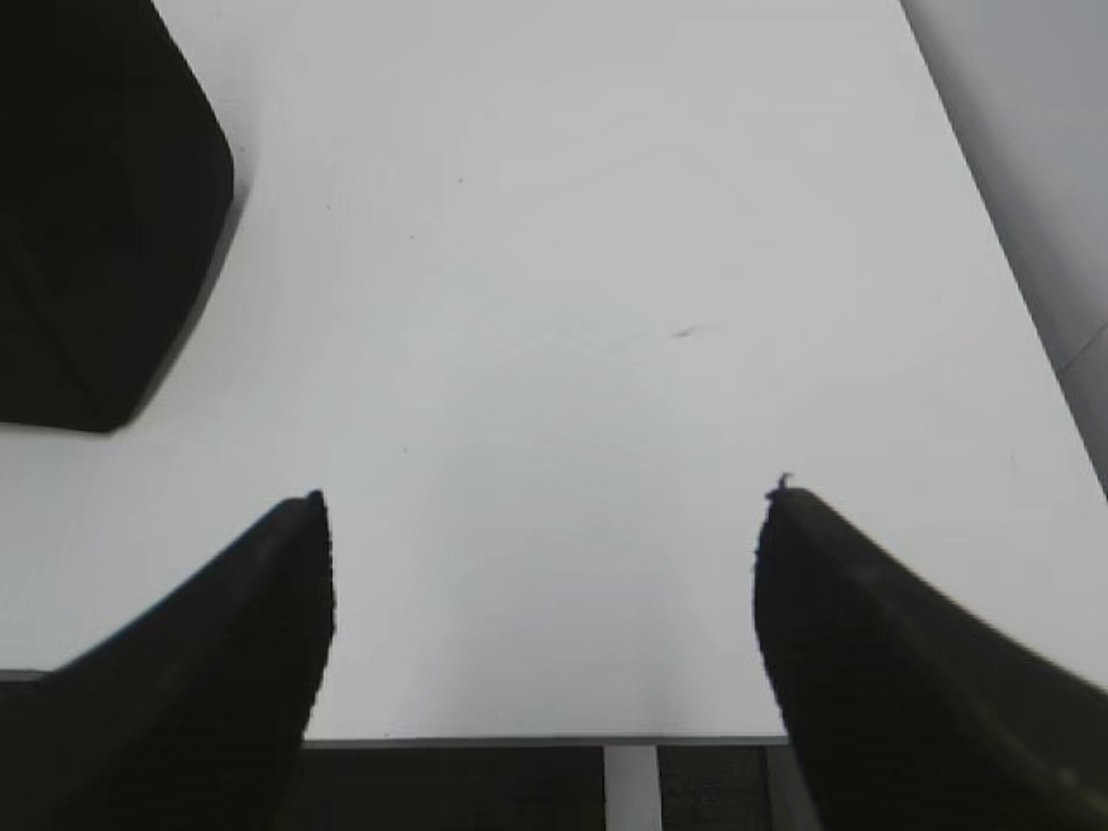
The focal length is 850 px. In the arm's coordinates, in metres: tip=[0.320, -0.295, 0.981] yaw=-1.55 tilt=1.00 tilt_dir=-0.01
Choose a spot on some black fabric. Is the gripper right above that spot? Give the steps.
Black fabric: at (116, 173)
Going straight down, the gripper lands at: (509, 783)
Offset right in the picture ~ -0.166 m
Offset up in the picture ~ 0.224 m
Picture right, in the arm's axes = (cos(yaw), sin(yaw)) = (cos(-1.55), sin(-1.55)) = (0.021, -1.000)
Picture up, in the arm's axes = (-sin(yaw), cos(yaw)) = (1.000, 0.021)
Move = offset right * picture right + offset up * picture up = -0.166 * (0.021, -1.000) + 0.224 * (1.000, 0.021) = (0.221, 0.171) m
Goal = tip + move = (0.320, -0.295) + (0.221, 0.171) = (0.541, -0.124) m
Distance to move = sqrt(0.221**2 + 0.171**2) = 0.279 m
Lined up (within 0.02 m)? 0.279 >= 0.02, so no
